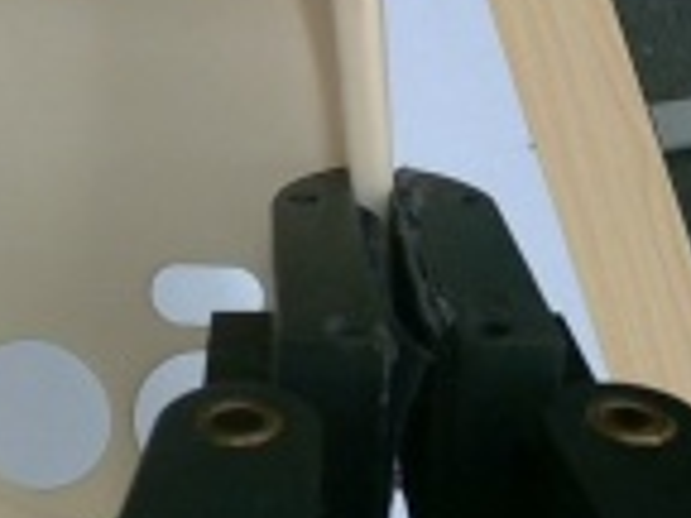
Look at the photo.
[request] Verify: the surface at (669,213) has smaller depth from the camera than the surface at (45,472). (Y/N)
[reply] N.
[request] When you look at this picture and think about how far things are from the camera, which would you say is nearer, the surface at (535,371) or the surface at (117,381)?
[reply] The surface at (535,371) is closest.
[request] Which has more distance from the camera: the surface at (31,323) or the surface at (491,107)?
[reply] I'd go with the surface at (491,107).
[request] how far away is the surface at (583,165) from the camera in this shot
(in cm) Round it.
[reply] Maybe 42 cm.
